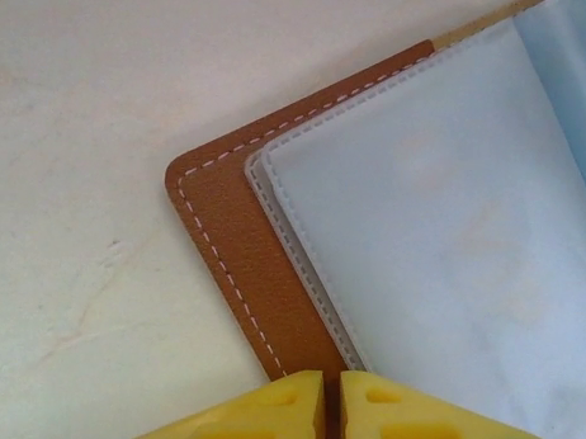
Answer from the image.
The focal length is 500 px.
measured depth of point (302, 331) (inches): 4
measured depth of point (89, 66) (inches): 3
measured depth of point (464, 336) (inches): 4
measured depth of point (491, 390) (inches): 4
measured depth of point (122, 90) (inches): 4
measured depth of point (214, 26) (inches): 4
